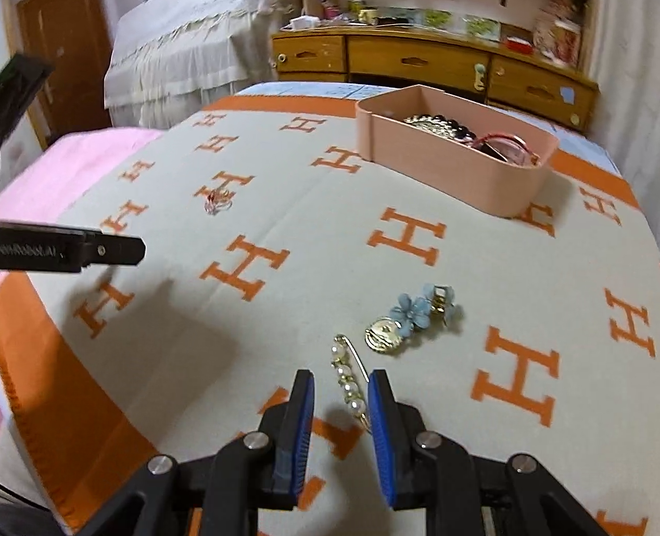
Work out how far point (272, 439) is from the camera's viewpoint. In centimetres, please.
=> I'd say 7.6 centimetres.
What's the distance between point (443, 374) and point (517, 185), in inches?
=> Around 5.8 inches.
